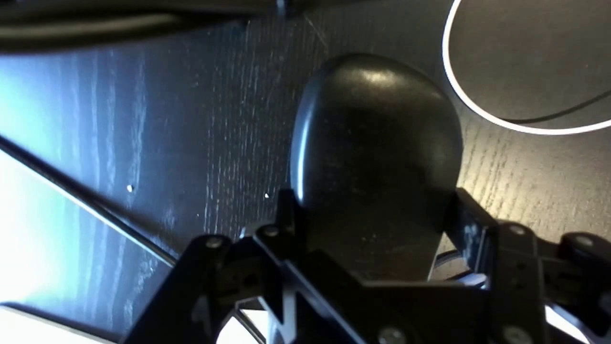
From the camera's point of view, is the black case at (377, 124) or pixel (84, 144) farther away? pixel (84, 144)
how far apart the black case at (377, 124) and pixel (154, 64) 7.8 inches
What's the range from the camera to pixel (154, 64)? 10.4 inches
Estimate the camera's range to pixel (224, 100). 10.4 inches
